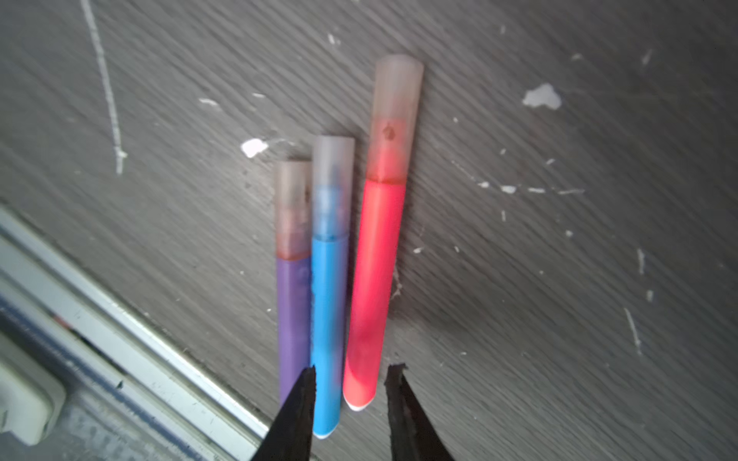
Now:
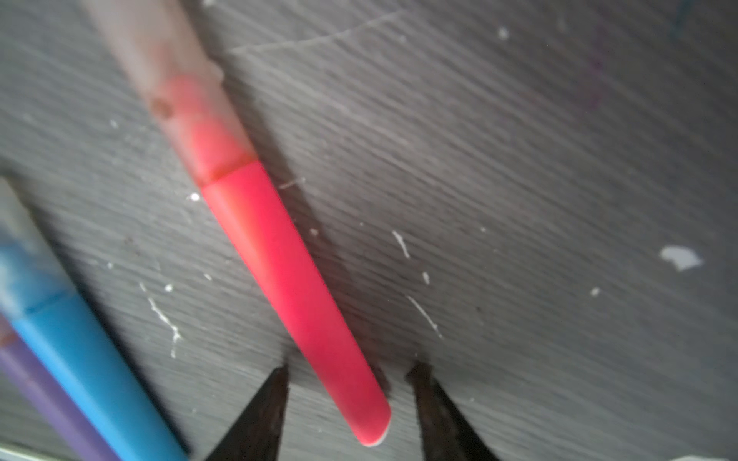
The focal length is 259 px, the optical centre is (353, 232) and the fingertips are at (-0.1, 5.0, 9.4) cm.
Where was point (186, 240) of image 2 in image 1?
[456, 215]
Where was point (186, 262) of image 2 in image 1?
[446, 233]
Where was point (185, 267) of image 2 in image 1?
[442, 237]
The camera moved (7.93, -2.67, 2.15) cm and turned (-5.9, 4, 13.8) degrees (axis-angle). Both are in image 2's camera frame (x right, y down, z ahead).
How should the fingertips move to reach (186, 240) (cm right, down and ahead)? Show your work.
Match in image 1: (456, 215)
Lens distortion: small
With the camera's turn undone = (456, 215) rotated by (5.9, -4, -13.8) degrees = (427, 167)
Disparity in x = 427 − 186 = 241 px
Pixels from centre = 427 − 353 = 74 px
Depth = (focal length × move right − pixels from centre × move ahead) / disparity = (259 × 7.93 − 74 × 2.15) / 241 = (2053.87 − 159.1) / 241 = 1894.77 / 241 = 7.9 cm
Right of the camera = (x − centre x) × depth / focal length = (186 − 353) × 7.9 / 259 = -5.1 cm
Down from the camera = (y − centre y) × depth / focal length = (240 − 232) × 7.9 / 259 = 0.2 cm
Offset = (right, down, depth) − fingertips = (-5.1, 0.2, 7.9) − (-0.1, 5.0, 9.4) = (-5.0, -4.8, -1.5) cm
Between the fingers? no
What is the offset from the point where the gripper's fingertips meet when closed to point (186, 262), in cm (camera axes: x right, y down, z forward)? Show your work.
Match in image 1: (446, 233)
Lens distortion: small
With the camera's turn undone = (446, 233) rotated by (5.9, -4, -13.8) degrees = (421, 187)
Disparity in x = 421 − 186 = 235 px
Pixels from centre = 421 − 353 = 68 px
Depth = (focal length × move right − pixels from centre × move ahead) / disparity = (259 × 7.93 − 68 × 2.15) / 235 = (2053.87 − 146.2) / 235 = 1907.67 / 235 = 8.1 cm
Right of the camera = (x − centre x) × depth / focal length = (186 − 353) × 8.1 / 259 = -5.2 cm
Down from the camera = (y − centre y) × depth / focal length = (262 − 232) × 8.1 / 259 = 0.9 cm
Offset = (right, down, depth) − fingertips = (-5.2, 0.9, 8.1) − (-0.1, 5.0, 9.4) = (-5.1, -4.1, -1.3) cm
Between the fingers? no
